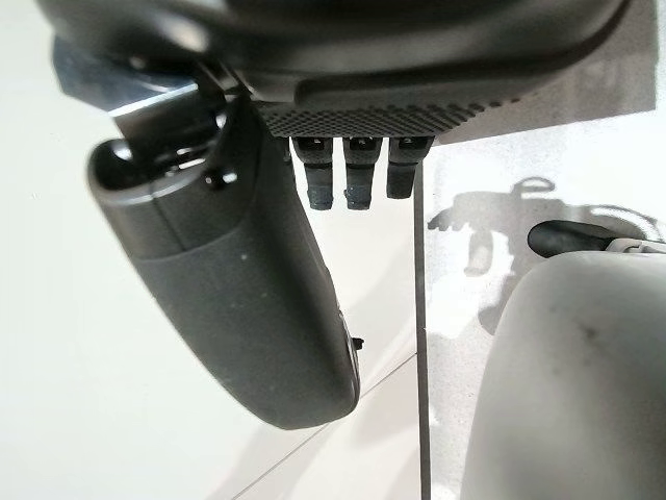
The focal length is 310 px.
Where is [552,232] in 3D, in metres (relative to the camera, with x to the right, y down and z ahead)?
(0.409, -0.051, 0.574)

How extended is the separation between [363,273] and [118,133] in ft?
1.157

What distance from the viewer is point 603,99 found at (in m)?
0.531

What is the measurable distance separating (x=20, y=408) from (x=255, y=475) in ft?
0.752

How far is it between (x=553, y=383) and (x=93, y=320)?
0.277 metres

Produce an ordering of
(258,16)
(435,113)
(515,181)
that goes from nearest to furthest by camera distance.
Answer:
(258,16)
(435,113)
(515,181)

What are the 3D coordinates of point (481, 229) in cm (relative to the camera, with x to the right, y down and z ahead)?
(32.1, -6.5, 66.2)

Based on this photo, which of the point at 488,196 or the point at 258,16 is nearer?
the point at 258,16

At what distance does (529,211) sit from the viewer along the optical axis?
60.8 cm

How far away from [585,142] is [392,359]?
51.5 cm

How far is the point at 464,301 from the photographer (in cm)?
70.1

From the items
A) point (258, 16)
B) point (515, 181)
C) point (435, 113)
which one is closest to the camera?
point (258, 16)

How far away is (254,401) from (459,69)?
0.085m

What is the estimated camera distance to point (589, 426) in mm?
75

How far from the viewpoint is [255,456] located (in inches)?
13.37

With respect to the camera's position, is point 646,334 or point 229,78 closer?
point 229,78

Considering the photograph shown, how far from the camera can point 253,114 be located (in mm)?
57

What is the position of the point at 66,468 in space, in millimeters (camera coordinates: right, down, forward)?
(-183, 144, 215)

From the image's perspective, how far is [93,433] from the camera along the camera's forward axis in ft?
0.751

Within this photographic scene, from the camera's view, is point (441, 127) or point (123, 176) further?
point (441, 127)

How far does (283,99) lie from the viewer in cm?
6.5

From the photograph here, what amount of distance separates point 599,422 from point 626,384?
0.012 meters

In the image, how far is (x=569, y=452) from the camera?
75 mm
